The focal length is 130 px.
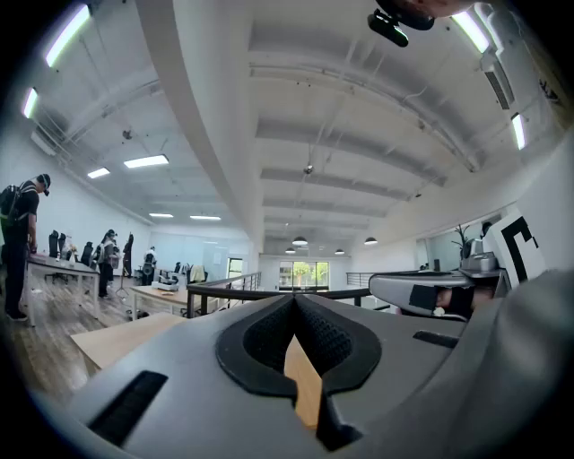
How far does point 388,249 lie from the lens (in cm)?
495.4

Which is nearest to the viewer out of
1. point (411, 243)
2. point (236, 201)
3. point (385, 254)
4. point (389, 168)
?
point (236, 201)

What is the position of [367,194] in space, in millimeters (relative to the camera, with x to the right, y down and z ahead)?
(2665, -1178, 4243)

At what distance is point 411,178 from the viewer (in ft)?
10.651

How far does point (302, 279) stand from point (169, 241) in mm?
6020

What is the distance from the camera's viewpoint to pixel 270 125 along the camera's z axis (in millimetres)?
2176

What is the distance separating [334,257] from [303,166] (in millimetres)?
4643

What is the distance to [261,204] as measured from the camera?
15.579 feet

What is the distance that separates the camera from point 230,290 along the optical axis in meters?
1.010

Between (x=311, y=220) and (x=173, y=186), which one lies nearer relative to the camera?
(x=173, y=186)

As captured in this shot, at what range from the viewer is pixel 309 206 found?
499.8 cm

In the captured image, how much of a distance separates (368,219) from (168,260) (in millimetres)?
8841

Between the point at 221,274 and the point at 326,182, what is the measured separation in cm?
493.4

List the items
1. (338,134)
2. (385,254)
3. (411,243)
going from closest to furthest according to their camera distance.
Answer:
1. (338,134)
2. (411,243)
3. (385,254)

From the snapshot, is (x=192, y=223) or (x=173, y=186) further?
(x=192, y=223)

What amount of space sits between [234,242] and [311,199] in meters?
3.501

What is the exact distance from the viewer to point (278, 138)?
7.456 ft

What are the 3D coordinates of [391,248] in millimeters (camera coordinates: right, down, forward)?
(4229, 824, 4863)

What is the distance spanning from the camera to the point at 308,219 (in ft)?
18.970

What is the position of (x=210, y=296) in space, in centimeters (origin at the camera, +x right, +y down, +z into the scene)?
(-66.2, 56.2, 96.9)

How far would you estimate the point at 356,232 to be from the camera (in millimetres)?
6494

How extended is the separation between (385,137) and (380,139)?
10.3 cm

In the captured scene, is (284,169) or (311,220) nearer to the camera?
(284,169)
